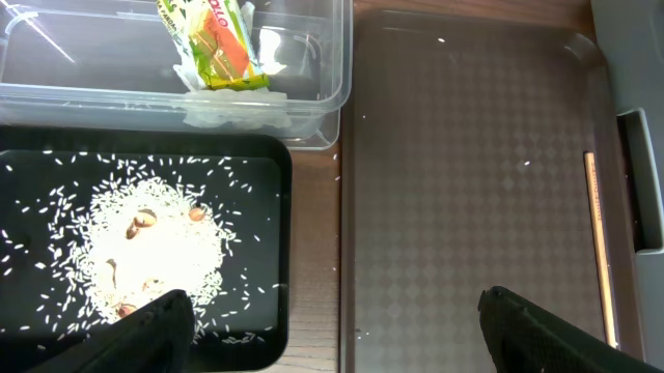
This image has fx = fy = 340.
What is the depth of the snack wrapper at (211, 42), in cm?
26.8
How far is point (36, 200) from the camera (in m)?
0.289
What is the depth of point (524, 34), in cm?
38.0
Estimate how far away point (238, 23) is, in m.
0.256
